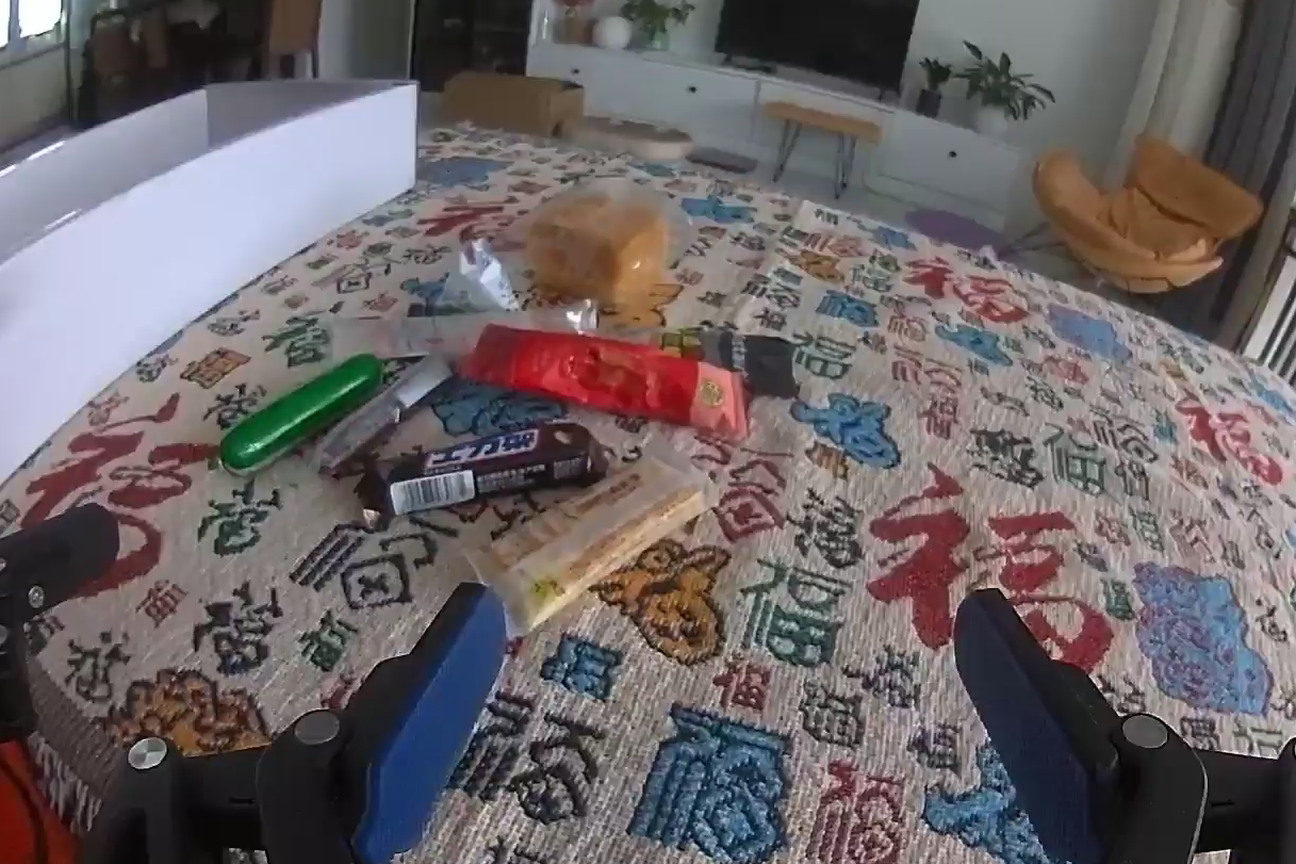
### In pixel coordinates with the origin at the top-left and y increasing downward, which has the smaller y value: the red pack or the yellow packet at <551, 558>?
the red pack

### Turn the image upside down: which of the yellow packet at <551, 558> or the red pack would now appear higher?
the yellow packet

